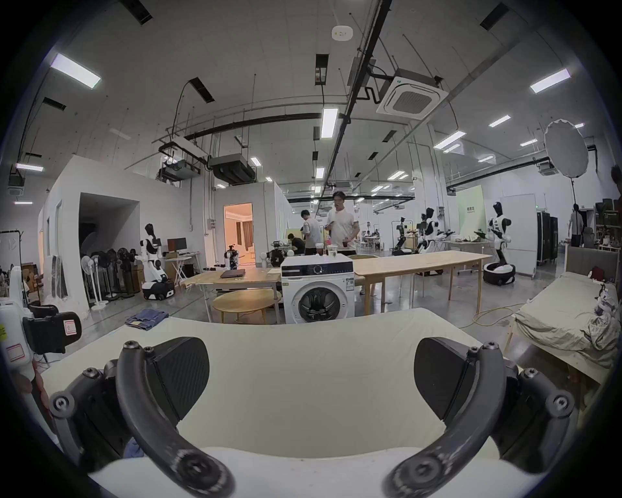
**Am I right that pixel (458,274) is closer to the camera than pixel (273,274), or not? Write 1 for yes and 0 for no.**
0

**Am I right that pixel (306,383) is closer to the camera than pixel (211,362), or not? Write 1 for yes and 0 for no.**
1

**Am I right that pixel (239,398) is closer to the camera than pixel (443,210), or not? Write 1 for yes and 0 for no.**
1

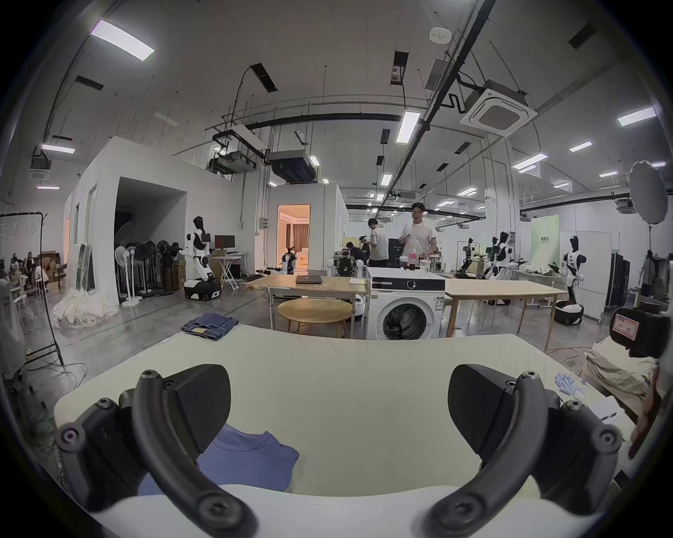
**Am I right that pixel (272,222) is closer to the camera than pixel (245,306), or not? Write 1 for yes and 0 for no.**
0

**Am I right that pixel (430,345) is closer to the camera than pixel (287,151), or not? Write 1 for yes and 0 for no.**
1

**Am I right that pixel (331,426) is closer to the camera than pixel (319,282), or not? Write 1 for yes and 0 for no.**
1

